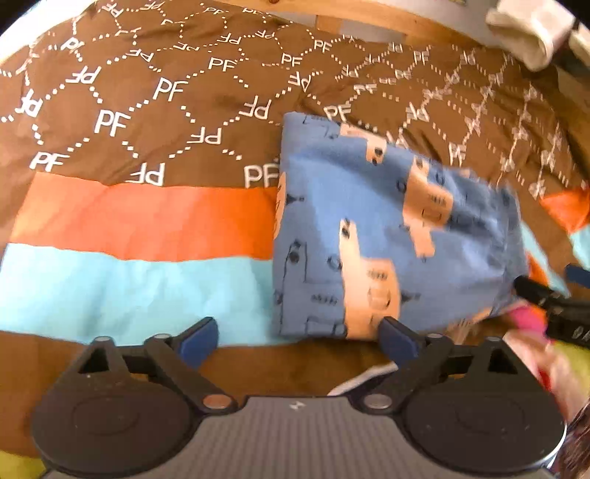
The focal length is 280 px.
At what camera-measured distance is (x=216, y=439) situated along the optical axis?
44 mm

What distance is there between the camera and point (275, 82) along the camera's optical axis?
0.905 ft

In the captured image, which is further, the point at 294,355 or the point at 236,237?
the point at 236,237

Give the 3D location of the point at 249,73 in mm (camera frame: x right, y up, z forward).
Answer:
(-57, 214, 267)

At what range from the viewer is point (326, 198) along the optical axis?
186 mm

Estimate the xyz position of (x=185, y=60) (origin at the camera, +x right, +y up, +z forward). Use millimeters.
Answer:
(-129, 224, 236)

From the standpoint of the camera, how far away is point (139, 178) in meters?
0.198

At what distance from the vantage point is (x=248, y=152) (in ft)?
0.804

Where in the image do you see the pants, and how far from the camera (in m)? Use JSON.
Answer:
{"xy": [387, 228], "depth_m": 0.190}

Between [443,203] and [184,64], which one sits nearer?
[443,203]

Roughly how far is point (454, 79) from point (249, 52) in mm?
363

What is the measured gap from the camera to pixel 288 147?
213 mm

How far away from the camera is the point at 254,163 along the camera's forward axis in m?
0.239

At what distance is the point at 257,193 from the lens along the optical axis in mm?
225

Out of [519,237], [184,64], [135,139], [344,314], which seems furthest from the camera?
[184,64]

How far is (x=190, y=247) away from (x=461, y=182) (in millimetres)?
231

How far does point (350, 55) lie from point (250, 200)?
37.1cm

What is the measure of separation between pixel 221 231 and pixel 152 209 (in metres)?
0.060
